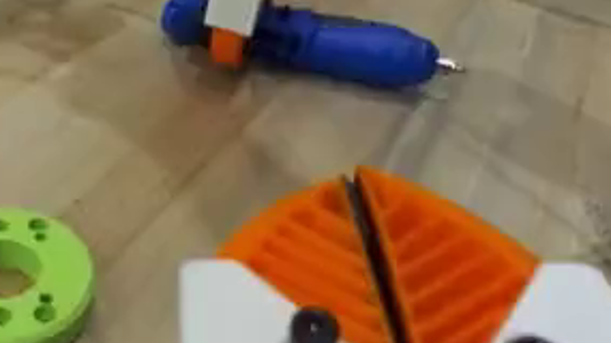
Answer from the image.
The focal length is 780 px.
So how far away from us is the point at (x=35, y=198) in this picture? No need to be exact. around 0.42 m
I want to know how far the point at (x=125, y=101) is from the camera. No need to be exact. around 0.52 m
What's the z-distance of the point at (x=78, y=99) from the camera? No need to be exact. around 0.51 m
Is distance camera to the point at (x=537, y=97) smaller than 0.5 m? no
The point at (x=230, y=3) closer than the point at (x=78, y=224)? no
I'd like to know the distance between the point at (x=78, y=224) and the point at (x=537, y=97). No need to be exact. around 0.41 m
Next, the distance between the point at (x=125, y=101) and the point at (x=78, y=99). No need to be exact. around 0.03 m
